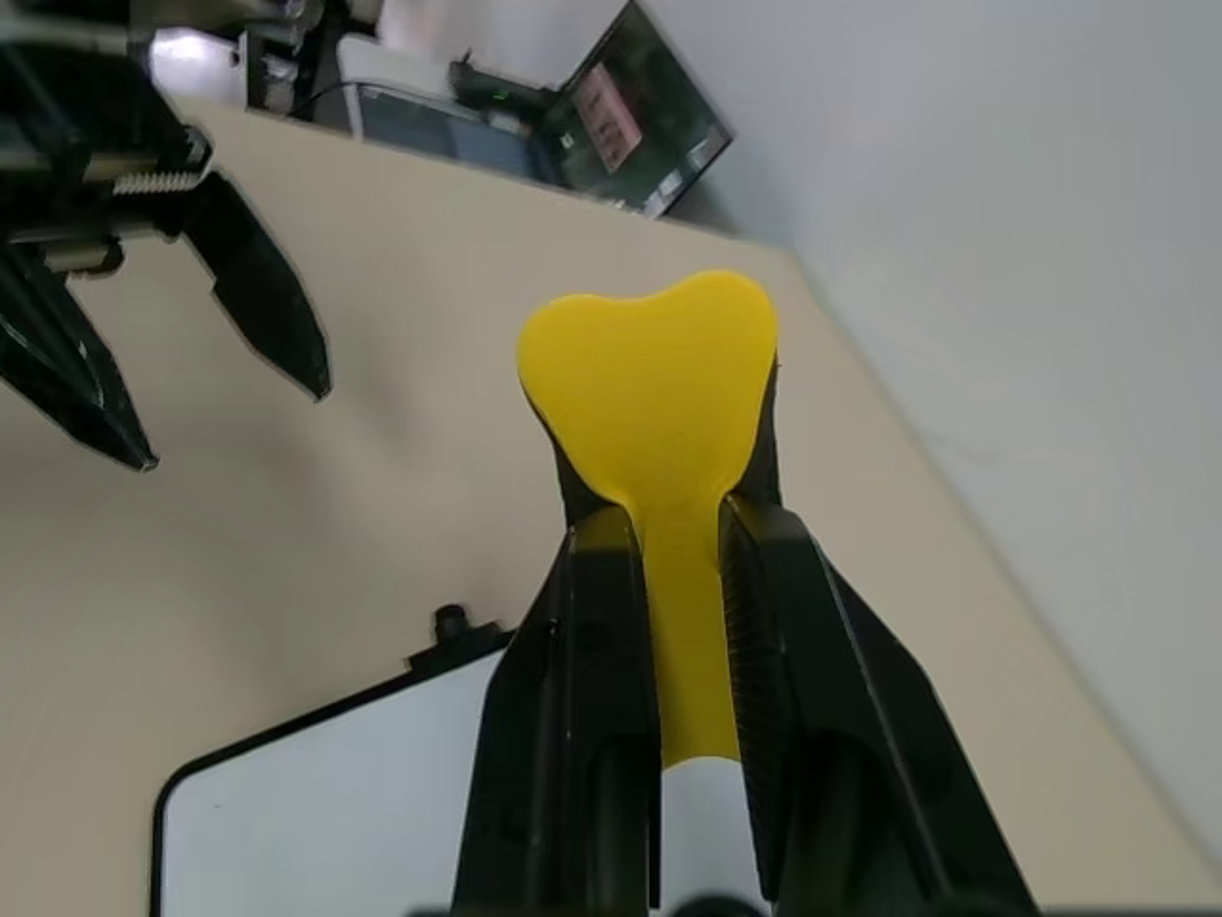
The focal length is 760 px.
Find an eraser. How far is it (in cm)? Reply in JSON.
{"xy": [650, 383], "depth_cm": 10.0}
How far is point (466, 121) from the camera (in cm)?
87.9
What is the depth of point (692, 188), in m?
0.866
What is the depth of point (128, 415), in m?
0.161
